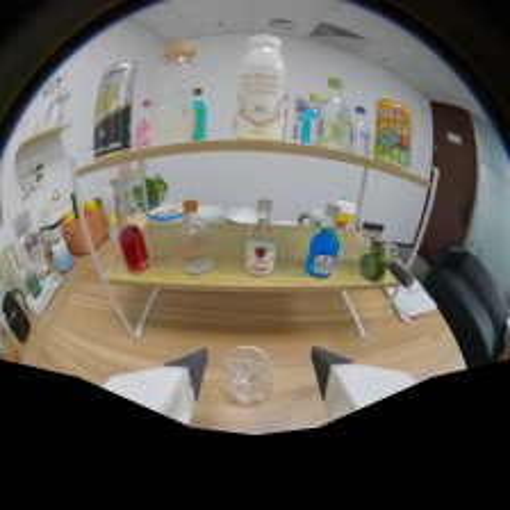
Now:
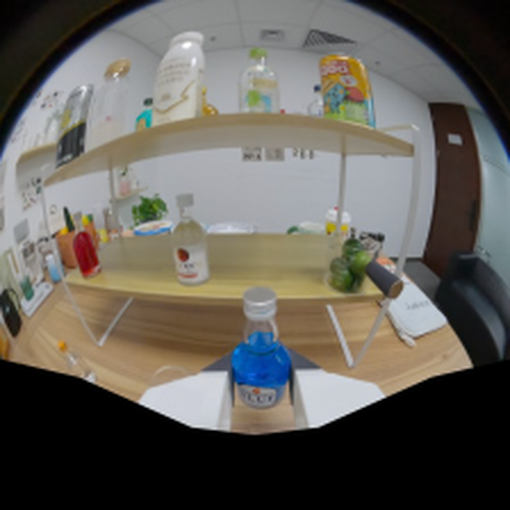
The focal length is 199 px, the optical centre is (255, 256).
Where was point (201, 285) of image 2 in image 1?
[267, 276]
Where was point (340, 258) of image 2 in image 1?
[369, 255]
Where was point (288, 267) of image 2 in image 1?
hidden
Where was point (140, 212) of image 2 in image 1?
[140, 193]
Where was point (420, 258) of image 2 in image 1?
[410, 244]
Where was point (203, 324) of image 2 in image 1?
[239, 305]
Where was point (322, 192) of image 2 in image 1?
[319, 175]
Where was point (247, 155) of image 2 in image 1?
hidden
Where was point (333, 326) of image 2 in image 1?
[347, 305]
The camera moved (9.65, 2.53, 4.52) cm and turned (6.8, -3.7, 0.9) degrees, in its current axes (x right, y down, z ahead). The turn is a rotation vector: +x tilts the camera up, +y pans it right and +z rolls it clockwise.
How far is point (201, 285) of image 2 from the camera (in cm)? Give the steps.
Same point in image 1: (267, 276)
Lens distortion: small
Without the rotation = (267, 276) rotated by (-6.8, 3.7, -0.9) degrees = (281, 300)
Parallax in x = 281 − 201 = 80 px
Pixels from centre = 281 − 255 = 26 px
Depth = (focal length × move right − pixels from centre × move ahead) / parallax = (199 × 9.65 − 26 × 4.52) / 80 = (1920.35 − 117.52) / 80 = 1802.83 / 80 = 22.5 cm
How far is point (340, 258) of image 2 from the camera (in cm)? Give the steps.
Same point in image 1: (369, 255)
Lens distortion: too large to triangulate
Depth ≈ 19.0 cm
